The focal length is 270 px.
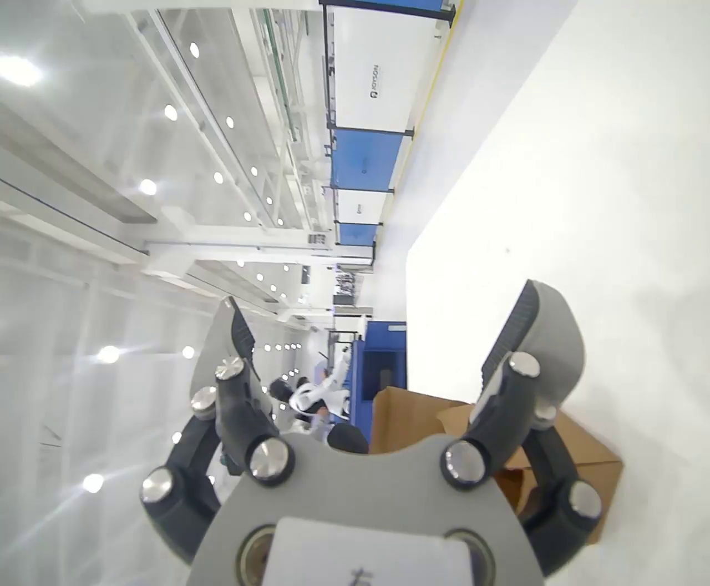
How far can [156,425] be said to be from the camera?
3633mm

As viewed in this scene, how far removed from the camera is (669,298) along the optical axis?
0.163 metres

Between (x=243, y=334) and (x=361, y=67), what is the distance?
3607 millimetres

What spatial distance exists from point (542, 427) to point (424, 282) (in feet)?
1.991

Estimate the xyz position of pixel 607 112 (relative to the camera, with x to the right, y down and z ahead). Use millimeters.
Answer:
(194, -135, 208)

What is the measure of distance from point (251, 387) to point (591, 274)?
268mm

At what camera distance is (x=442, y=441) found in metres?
0.060

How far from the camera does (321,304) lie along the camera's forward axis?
5.940 metres

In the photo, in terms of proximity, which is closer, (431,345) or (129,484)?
(431,345)

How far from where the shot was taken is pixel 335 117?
11.187 feet

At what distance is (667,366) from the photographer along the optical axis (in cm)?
16.0

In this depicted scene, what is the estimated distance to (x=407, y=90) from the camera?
3.108 meters

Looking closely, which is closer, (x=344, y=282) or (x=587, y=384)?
(x=587, y=384)

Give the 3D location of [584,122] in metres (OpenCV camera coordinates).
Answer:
(0.192, -0.138, 0.231)

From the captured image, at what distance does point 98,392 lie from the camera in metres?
2.942

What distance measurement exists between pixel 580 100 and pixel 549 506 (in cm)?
31.7

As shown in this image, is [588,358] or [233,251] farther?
[233,251]

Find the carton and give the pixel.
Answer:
[576, 443]
